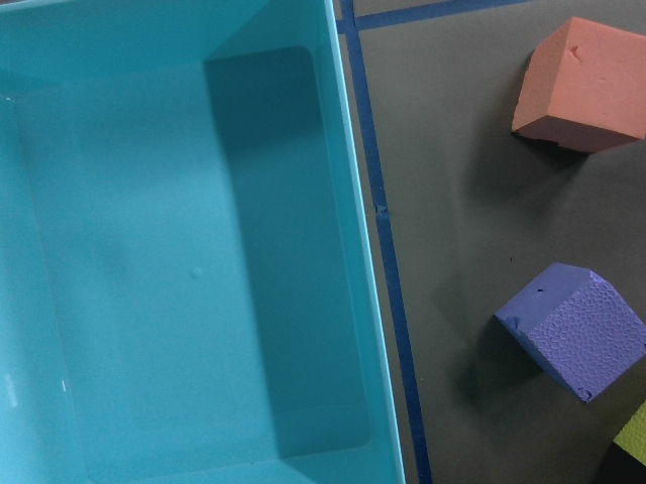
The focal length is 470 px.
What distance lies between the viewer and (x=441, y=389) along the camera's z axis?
1.167ft

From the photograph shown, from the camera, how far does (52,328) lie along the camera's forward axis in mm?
349

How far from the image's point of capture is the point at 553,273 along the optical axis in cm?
33.5

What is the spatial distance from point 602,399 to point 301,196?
27.5cm

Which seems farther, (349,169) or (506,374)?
(506,374)

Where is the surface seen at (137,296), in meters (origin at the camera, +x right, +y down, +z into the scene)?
(-0.138, 0.039, 0.350)

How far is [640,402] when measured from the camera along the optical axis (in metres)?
0.36

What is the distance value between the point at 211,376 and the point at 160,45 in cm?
23.5

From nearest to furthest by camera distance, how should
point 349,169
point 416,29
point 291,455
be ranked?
point 349,169 → point 416,29 → point 291,455

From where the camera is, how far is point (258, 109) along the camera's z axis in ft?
1.12

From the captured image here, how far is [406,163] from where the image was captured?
344mm

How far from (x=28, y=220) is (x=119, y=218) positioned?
0.211 feet

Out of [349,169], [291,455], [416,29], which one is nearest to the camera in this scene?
[349,169]

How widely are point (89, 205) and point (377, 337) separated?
23.6 cm

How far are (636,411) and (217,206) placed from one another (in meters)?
0.35

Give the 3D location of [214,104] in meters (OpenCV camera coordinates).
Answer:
(-0.079, -0.102, 0.340)

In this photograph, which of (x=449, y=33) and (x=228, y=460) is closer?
(x=449, y=33)

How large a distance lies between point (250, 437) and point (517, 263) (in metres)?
0.24

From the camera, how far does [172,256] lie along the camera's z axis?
348 millimetres

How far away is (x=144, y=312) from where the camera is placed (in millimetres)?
351

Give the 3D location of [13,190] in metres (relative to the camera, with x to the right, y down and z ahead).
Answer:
(-0.219, -0.039, 0.331)

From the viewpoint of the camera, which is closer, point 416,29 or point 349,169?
point 349,169

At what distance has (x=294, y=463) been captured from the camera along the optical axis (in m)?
0.35
